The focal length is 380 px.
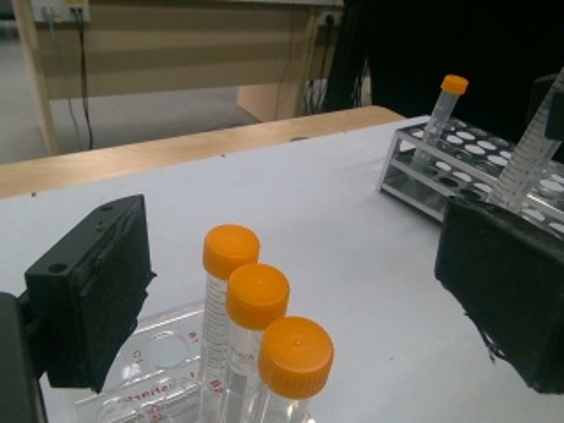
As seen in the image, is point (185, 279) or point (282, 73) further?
point (282, 73)

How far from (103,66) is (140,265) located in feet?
5.002

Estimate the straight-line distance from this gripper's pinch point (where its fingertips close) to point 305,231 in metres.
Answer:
0.242

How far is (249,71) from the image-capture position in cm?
168.8

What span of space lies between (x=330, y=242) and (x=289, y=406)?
24.0cm

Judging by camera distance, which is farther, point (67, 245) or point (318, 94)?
point (318, 94)

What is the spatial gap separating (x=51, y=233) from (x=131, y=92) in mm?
1333

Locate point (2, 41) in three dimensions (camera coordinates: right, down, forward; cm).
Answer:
(-231.0, -140.9, 297.4)

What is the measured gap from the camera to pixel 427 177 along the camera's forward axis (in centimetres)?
37.7

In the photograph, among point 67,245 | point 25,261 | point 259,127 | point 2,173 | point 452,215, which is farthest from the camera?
point 259,127

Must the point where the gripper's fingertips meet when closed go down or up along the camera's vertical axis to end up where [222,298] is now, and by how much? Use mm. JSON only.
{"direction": "down", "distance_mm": 31}

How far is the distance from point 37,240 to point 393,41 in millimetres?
1426

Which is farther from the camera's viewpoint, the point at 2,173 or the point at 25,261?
the point at 2,173

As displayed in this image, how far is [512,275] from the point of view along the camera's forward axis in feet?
0.260

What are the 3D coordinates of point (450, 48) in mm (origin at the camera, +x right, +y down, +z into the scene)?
(520, -507, 1225)

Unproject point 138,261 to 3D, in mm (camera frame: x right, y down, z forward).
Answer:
(-33, 11, 85)

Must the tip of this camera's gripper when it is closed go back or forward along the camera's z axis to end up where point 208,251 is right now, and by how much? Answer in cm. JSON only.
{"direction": "forward", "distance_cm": 2.5}

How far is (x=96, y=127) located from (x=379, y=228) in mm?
1938

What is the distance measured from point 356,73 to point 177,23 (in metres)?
0.724

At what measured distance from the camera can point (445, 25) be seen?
1219 mm

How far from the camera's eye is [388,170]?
1.344ft

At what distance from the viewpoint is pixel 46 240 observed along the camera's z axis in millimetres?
289

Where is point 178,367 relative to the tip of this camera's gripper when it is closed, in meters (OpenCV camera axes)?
(-0.047, 0.067, 0.053)

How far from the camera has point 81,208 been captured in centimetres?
32.8

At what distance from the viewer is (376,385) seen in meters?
0.237

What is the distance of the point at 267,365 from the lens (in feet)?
0.345

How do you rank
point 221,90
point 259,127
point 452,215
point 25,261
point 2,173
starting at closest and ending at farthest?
point 452,215, point 25,261, point 2,173, point 259,127, point 221,90
